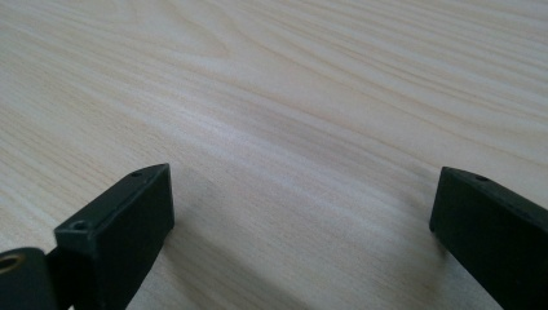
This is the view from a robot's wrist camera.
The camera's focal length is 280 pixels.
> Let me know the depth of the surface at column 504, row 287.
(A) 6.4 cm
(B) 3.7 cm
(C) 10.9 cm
A
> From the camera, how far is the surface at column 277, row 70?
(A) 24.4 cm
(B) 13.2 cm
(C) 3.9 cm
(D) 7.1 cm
B
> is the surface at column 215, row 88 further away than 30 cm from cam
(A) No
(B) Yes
A
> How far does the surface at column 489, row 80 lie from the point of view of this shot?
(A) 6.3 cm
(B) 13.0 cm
B
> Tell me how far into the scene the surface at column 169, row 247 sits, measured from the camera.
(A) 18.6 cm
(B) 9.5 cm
B
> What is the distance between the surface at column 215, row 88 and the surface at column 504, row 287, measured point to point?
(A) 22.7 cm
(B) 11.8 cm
B
